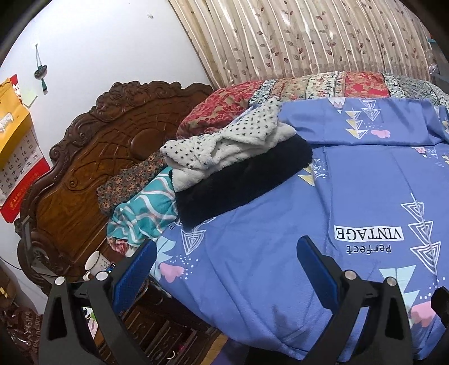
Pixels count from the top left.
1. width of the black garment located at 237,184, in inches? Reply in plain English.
The width across the black garment located at 237,184 works out to 4.6in.
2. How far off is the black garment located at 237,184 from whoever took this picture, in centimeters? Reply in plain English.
The range from the camera to the black garment located at 237,184 is 48.8cm.
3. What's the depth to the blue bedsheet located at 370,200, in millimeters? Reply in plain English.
The blue bedsheet located at 370,200 lies at roughly 300mm from the camera.
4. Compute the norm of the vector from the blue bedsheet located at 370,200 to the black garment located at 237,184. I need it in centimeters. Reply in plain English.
The actual distance between the blue bedsheet located at 370,200 and the black garment located at 237,184 is close to 36.0cm.
